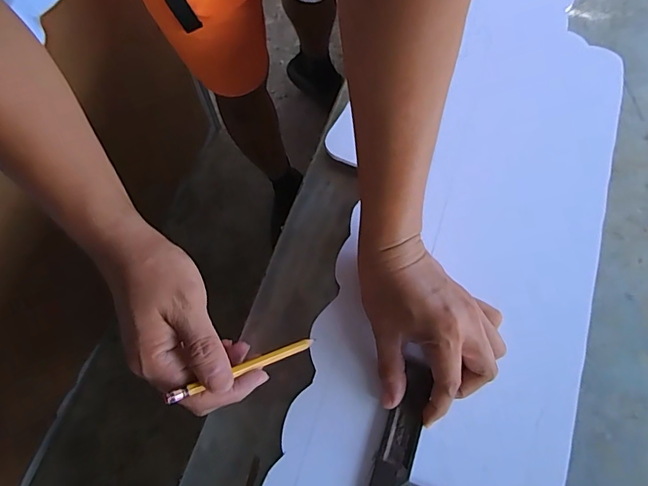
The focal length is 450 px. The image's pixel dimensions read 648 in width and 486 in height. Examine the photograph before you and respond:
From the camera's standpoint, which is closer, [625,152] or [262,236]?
[625,152]

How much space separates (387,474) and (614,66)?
1.524ft

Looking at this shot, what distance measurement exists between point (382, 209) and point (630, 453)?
0.959 ft

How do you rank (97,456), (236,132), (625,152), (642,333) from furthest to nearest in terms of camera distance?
(97,456) > (236,132) > (625,152) > (642,333)

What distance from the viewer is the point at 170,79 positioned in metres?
1.007

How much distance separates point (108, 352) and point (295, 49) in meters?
1.077

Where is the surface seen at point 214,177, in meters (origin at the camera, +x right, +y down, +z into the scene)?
(-0.310, -0.185, 1.257)

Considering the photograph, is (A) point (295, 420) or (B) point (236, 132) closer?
(A) point (295, 420)

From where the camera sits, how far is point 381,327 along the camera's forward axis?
0.352 m

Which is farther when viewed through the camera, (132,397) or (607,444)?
(132,397)

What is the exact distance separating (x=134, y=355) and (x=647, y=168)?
1.630 ft

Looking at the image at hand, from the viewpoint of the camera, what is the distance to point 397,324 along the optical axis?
1.107 ft

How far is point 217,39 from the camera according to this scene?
2.041ft

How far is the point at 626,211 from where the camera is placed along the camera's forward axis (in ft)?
1.443

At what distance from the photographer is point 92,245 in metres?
0.312

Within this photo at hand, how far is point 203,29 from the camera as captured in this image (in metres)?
0.600

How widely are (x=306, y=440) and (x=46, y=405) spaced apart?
91.4 centimetres

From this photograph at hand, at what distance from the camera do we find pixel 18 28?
0.338 metres

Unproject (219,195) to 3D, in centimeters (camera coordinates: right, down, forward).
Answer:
(-29.1, -13.1, 123.5)

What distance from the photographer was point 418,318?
326mm

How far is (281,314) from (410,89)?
22.2 cm

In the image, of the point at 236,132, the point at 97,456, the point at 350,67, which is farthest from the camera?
the point at 97,456

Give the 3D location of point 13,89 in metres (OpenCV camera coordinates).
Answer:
(-0.222, -0.109, 0.317)
